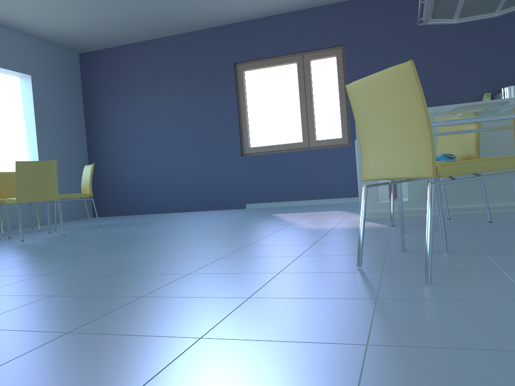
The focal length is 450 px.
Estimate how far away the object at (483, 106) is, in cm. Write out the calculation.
Edges: (450, 111), (509, 101)
Real size ≈ 26.2 cm
Size in pixels = √((509 − 450)² + (111 − 101)²) = 60 px
Depth = focal length × real size ÷ size in pixels = 450 × 26.2 ÷ 60 = 196.5 cm
